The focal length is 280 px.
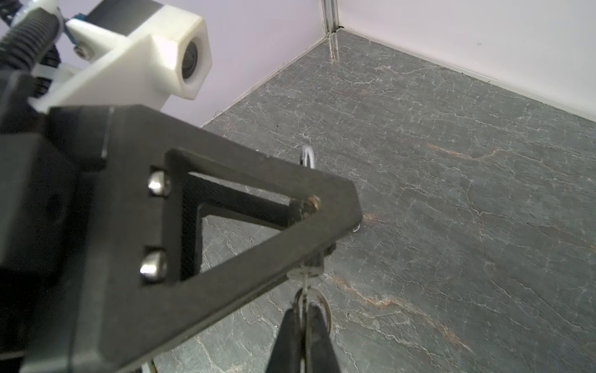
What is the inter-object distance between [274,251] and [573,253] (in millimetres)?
439

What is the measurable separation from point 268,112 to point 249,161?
54.5 centimetres

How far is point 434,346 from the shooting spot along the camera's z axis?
0.33 metres

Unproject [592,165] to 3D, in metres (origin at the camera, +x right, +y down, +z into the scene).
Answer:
(0.428, -0.029, 0.398)

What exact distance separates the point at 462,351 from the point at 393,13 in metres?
0.63

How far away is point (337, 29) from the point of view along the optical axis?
2.454 feet

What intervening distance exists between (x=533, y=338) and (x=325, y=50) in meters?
0.65

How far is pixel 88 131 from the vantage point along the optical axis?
7.8 cm

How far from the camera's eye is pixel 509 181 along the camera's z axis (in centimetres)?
41.1

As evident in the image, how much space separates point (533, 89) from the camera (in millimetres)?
492

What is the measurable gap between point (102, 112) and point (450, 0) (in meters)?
0.65

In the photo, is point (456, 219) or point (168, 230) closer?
point (168, 230)

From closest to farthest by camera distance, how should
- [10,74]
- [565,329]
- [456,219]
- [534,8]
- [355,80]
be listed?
[10,74] < [565,329] < [456,219] < [534,8] < [355,80]

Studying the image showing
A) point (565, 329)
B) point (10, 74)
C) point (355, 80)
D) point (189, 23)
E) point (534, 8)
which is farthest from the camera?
point (355, 80)

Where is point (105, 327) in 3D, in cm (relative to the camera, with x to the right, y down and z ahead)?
(-4.1, 2.8, 6.2)

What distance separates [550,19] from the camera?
0.43 meters

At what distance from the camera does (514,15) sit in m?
0.46

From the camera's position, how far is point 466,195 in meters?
0.41

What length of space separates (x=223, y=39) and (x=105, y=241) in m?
0.64

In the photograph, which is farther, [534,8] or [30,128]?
[534,8]

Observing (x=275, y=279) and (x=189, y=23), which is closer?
(x=275, y=279)

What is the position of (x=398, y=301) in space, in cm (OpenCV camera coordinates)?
(12.7, 13.4, 36.0)

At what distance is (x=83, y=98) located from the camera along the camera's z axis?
9.9 cm
